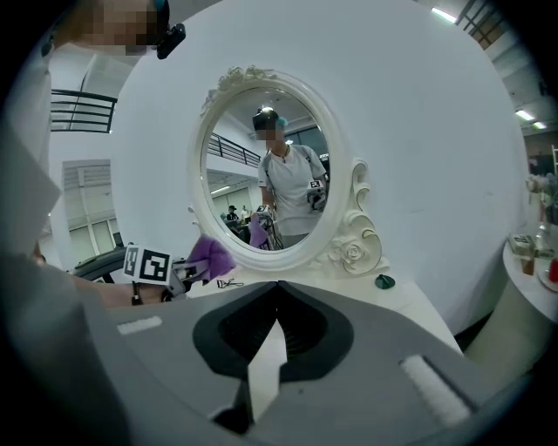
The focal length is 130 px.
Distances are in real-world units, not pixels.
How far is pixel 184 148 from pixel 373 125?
2.130 ft

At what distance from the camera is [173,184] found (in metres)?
0.472

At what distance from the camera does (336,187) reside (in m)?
0.312

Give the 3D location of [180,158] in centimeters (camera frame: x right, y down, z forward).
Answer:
(-40.7, -24.7, 43.7)

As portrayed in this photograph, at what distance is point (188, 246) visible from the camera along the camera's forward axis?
0.524 m

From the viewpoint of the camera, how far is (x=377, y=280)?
0.298 meters

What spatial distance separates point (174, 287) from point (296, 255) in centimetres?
31.6

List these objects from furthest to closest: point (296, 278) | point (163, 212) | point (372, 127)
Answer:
point (163, 212) → point (296, 278) → point (372, 127)

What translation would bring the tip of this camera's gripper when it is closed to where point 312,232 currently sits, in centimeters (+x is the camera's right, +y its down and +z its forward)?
(10.3, -1.5, 26.7)

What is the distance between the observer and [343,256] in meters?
0.336

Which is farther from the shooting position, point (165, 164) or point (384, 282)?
point (165, 164)

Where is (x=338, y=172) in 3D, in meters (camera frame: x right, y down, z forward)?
(0.147, -0.117, 0.301)

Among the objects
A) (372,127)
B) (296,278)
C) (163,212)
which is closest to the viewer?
(372,127)

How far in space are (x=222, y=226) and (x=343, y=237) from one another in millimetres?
419

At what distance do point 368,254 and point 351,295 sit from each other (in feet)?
0.395

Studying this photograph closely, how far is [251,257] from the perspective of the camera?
434 millimetres

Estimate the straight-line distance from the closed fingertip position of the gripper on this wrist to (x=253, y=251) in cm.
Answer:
36.0

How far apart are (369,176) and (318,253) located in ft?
0.827

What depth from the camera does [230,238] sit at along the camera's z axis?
471 millimetres

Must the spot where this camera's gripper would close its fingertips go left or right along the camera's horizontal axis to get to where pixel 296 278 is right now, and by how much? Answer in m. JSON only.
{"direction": "right", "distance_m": 0.060}

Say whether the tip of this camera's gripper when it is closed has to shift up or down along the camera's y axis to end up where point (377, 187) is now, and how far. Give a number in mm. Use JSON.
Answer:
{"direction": "up", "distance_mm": 137}

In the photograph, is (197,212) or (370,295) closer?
(370,295)

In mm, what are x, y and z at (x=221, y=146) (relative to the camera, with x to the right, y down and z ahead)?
(-1796, -2264, 3631)

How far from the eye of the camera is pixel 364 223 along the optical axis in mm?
313

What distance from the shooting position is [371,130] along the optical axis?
267 mm

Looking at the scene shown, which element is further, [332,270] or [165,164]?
[165,164]

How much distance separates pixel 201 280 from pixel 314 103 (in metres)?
0.542
